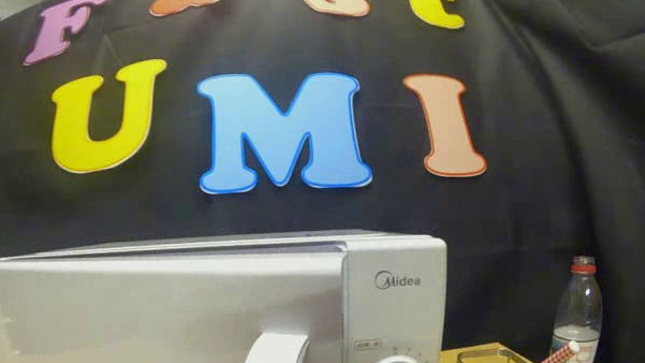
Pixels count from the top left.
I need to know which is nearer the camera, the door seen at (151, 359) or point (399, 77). The door seen at (151, 359)
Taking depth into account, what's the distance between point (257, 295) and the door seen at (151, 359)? Roughly 6.5 cm
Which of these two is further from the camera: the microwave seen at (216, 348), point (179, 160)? Point (179, 160)
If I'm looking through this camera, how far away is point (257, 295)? Roughly 12.0 cm
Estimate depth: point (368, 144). Roughly 71.8 cm
